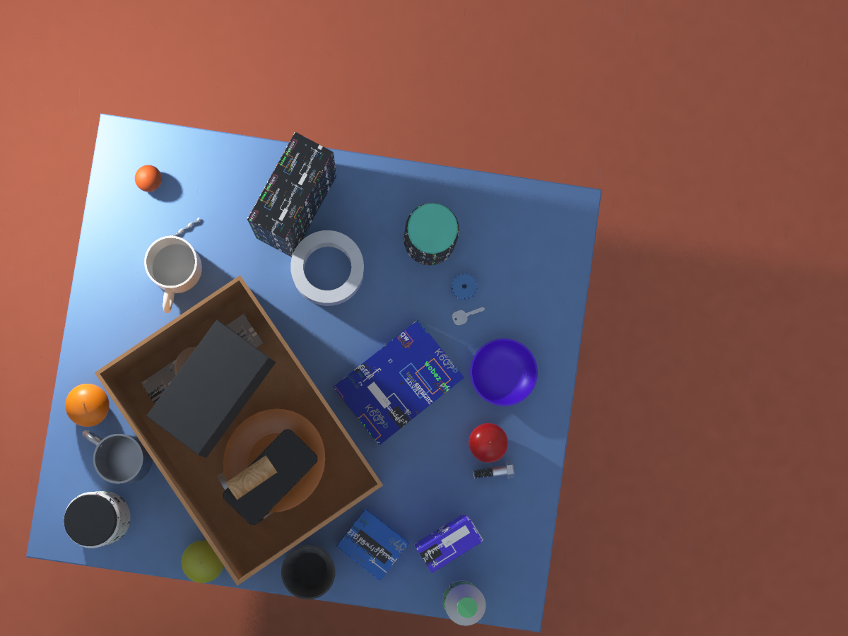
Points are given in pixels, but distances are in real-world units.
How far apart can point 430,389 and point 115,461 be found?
0.509 m

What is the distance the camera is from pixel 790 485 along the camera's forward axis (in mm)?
3341

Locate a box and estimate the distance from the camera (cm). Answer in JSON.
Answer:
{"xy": [210, 389], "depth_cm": 249.0}

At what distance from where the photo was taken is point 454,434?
267.0 centimetres

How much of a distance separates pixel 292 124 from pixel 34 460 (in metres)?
0.839

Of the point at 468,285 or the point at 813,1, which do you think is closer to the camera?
the point at 468,285

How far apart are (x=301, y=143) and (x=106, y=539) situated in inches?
25.93

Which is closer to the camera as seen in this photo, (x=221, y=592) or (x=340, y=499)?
(x=340, y=499)

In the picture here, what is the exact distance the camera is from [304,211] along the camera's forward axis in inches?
99.66

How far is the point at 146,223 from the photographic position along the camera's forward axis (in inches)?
105.72

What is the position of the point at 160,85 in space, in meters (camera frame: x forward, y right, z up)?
(3.373, -0.530, 0.468)

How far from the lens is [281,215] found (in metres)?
2.482

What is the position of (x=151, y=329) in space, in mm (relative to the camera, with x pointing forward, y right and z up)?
(2670, -433, -19)

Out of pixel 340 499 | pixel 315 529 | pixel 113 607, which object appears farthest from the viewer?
pixel 113 607

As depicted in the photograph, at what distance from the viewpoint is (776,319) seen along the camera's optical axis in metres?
3.370

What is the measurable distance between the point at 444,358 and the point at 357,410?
161mm

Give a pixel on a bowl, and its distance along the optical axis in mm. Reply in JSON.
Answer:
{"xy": [504, 372], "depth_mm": 2678}

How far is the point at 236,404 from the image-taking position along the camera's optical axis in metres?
2.487

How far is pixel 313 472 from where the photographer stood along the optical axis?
2.572 metres
